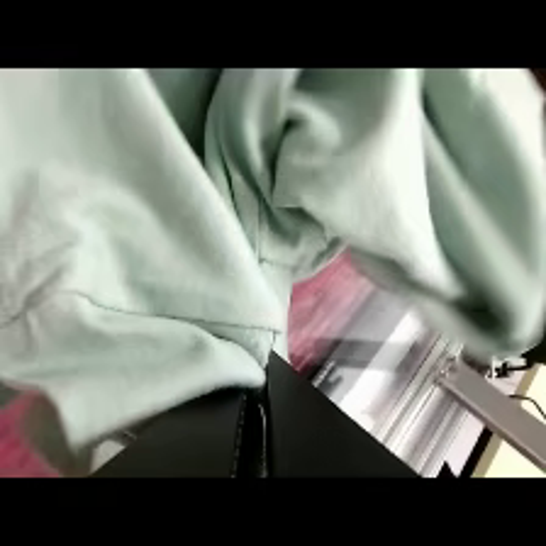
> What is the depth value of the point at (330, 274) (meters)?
About 0.385 meters.
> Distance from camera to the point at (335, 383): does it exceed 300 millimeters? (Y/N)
Y.
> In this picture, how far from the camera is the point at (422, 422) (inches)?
About 23.1 inches.
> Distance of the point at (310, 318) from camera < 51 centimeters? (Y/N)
Y.
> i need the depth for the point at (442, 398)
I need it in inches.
About 23.7 inches.
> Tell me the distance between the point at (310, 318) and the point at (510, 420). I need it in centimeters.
About 24.9 centimeters.
